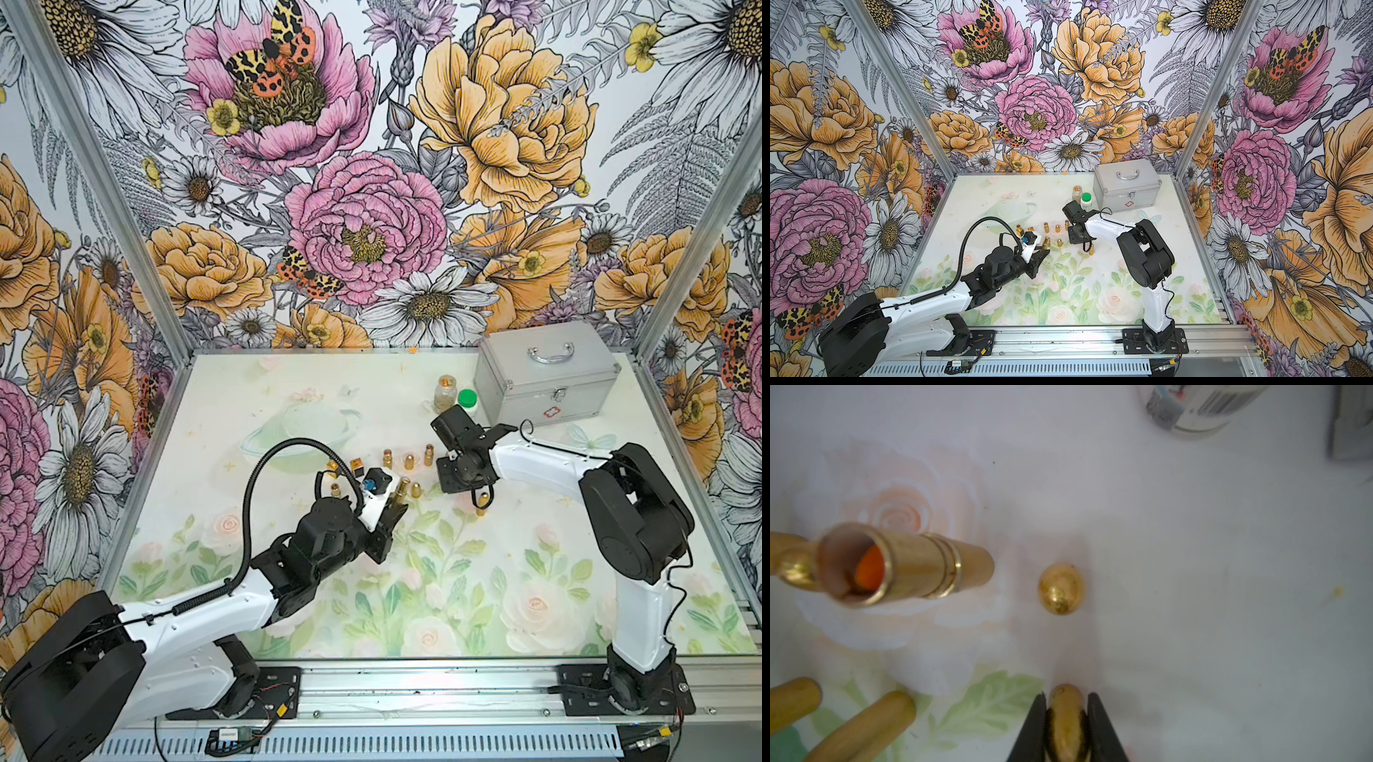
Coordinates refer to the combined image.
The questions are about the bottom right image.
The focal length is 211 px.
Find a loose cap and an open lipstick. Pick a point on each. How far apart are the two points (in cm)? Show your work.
Loose cap: pixel (1061, 588), depth ≈ 6.5 cm
Open lipstick: pixel (907, 564), depth ≈ 4.8 cm
Difference across the image ≈ 3.5 cm
Depth difference = 6.5 − 4.8 = 1.7 cm
Straight-line distance = √(difference across the image² + depth difference²) = √(3.5² + 1.7²) = 3.9 cm
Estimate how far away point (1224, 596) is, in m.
0.102
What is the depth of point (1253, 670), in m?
0.104
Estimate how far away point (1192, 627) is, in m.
0.103
